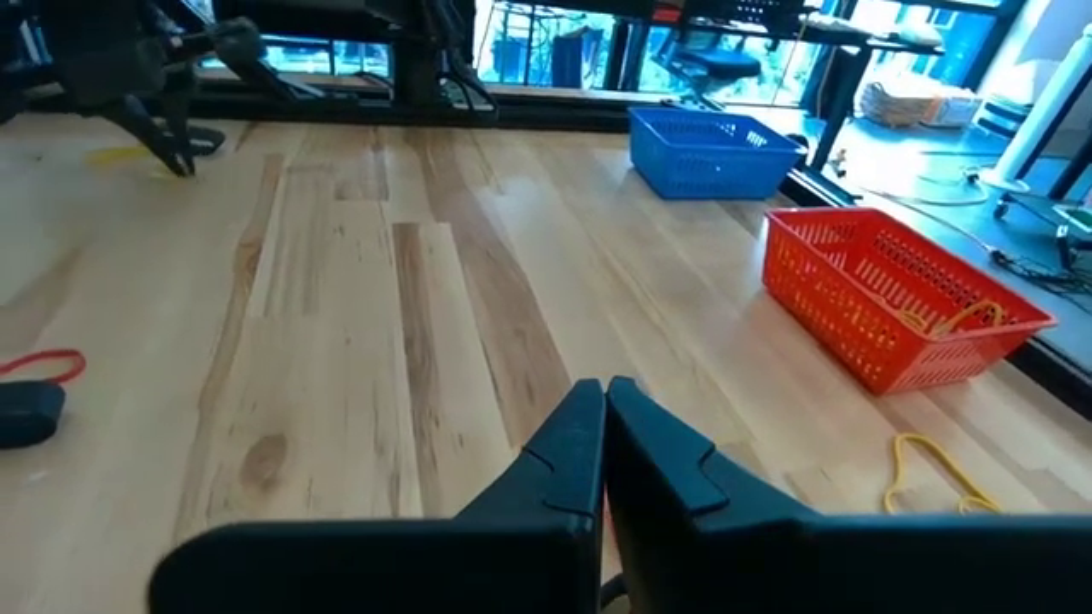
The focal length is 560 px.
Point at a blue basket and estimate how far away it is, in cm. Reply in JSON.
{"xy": [707, 154], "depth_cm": 51.1}
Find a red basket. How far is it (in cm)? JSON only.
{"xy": [871, 249], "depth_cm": 43.8}
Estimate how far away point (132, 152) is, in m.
0.470
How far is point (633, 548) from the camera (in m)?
0.080
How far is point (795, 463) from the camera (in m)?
0.287
